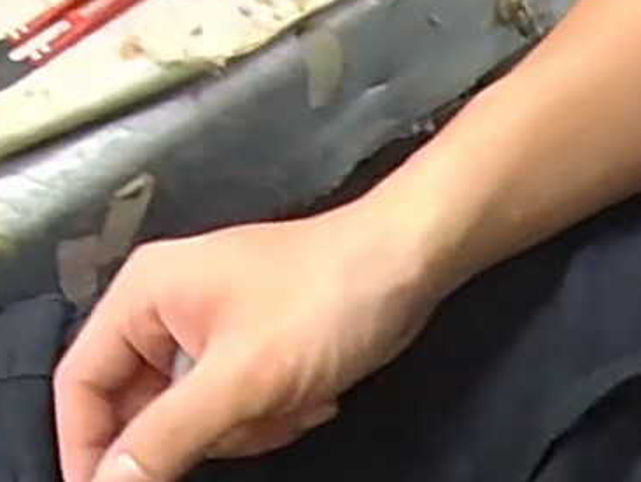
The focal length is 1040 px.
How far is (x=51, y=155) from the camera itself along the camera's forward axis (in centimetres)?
42.5

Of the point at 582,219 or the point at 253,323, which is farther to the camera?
the point at 582,219

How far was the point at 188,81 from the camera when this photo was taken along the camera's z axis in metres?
0.441

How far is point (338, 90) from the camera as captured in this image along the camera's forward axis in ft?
1.649

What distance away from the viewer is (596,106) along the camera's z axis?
1.163ft

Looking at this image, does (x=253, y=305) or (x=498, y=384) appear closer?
(x=253, y=305)

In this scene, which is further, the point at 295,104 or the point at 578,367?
the point at 295,104

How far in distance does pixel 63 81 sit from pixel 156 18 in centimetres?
5.9

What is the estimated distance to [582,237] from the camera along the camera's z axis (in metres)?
0.375

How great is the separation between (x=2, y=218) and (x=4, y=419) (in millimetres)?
94

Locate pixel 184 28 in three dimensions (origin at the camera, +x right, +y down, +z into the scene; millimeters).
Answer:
(-60, -93, 465)

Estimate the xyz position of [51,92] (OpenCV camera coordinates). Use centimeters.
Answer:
(-10.9, -6.0, 42.4)

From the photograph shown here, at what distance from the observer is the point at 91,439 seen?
0.328 m

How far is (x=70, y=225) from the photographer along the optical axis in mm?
435

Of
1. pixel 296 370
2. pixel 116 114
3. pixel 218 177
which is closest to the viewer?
pixel 296 370

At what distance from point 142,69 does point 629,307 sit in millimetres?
213

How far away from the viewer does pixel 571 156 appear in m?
0.351

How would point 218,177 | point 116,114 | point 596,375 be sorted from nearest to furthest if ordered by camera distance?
1. point 596,375
2. point 116,114
3. point 218,177

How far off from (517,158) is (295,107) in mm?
165

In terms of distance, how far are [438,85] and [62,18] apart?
20.7cm

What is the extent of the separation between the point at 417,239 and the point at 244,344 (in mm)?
68

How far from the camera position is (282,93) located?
1.571 feet

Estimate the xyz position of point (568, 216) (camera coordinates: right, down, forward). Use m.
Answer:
(0.086, -0.008, 0.364)
